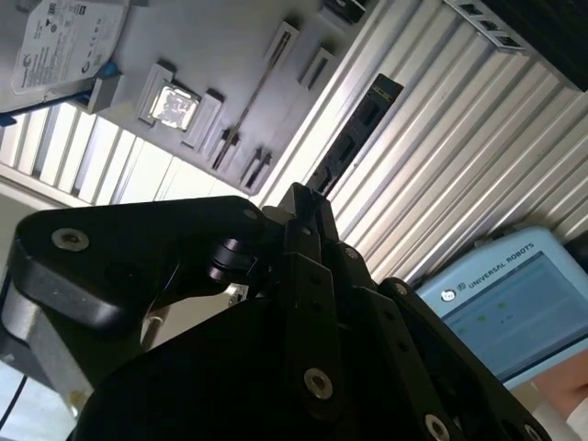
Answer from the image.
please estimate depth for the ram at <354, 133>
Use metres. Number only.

0.141

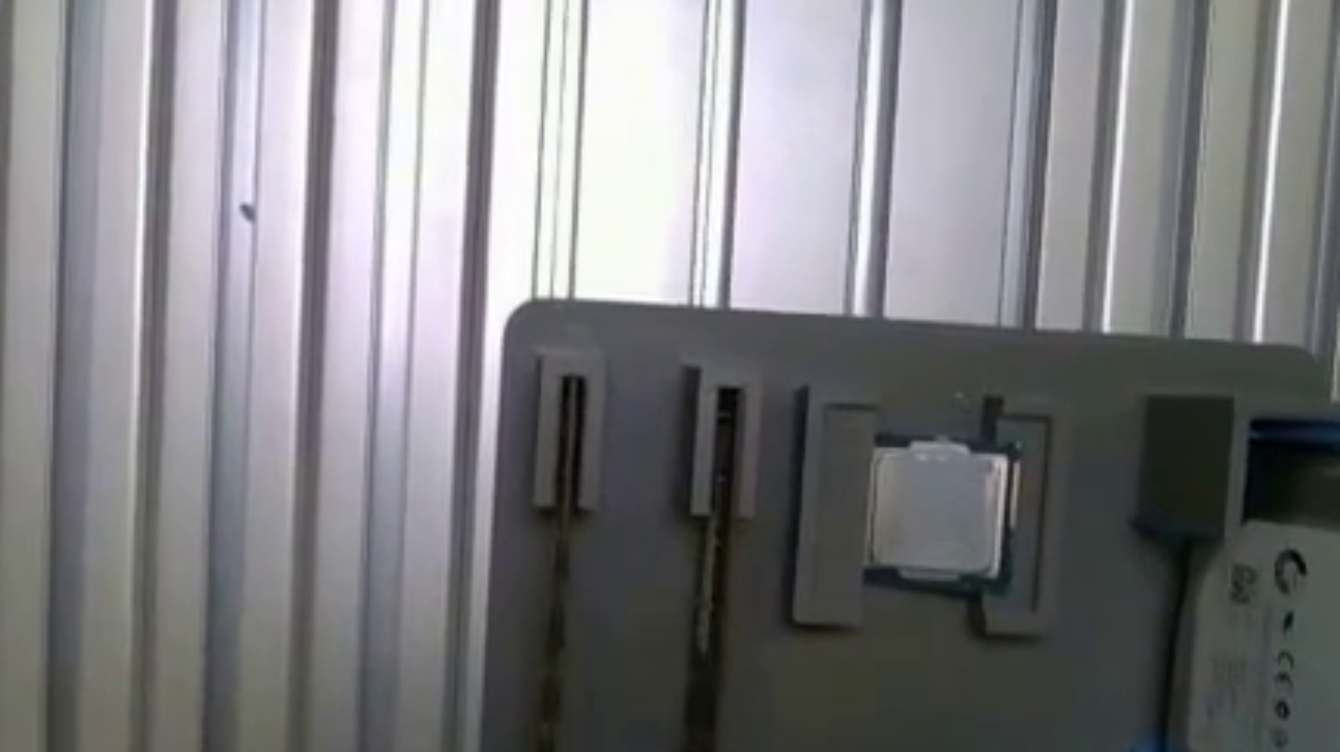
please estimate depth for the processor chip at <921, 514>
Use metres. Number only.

0.297

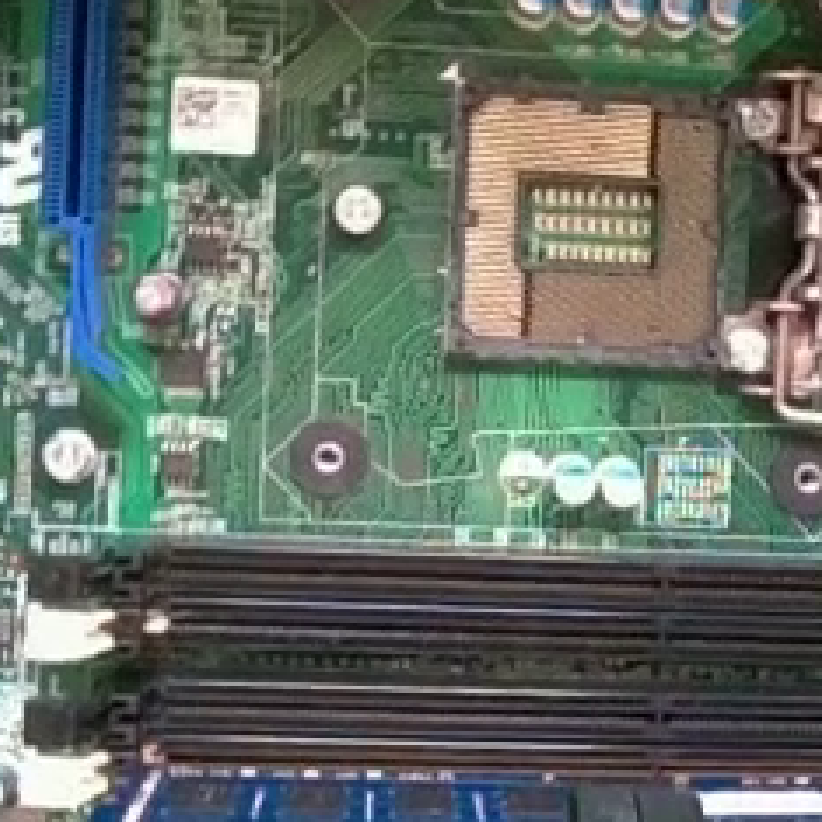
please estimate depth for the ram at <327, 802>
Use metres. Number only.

0.196

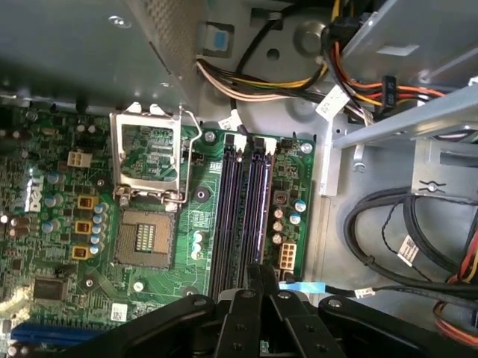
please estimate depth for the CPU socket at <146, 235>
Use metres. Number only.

0.217

